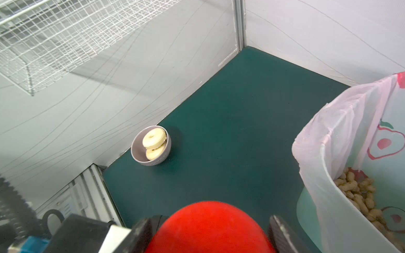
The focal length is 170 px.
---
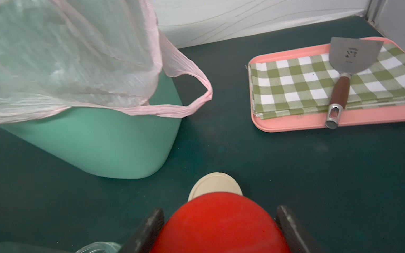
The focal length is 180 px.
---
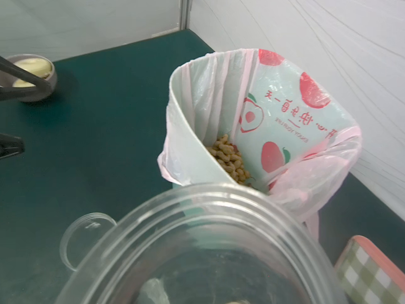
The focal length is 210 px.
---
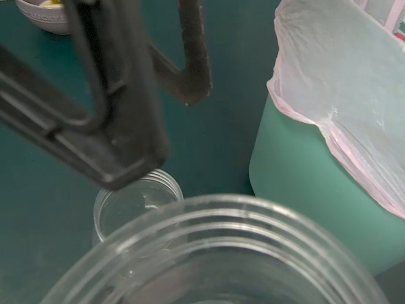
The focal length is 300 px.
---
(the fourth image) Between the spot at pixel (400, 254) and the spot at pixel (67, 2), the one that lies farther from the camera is the spot at pixel (400, 254).
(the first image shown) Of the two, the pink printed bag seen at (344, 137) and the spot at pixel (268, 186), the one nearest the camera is the pink printed bag seen at (344, 137).
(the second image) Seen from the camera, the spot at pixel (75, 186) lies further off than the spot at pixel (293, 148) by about 3 in.
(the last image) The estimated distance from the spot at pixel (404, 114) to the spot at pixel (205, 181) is 11 in.
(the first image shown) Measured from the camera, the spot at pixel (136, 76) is 22 in away.
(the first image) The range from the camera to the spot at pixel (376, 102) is 9 in.
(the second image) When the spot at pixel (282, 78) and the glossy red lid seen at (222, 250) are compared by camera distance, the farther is the spot at pixel (282, 78).
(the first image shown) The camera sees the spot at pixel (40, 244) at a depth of 4 in.
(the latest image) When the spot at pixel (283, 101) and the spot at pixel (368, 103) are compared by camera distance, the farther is the spot at pixel (283, 101).
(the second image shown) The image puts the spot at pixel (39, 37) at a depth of 6 in.
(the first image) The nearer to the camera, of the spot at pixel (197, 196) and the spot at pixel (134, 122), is the spot at pixel (197, 196).
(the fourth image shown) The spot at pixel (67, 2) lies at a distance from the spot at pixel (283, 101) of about 7 in.
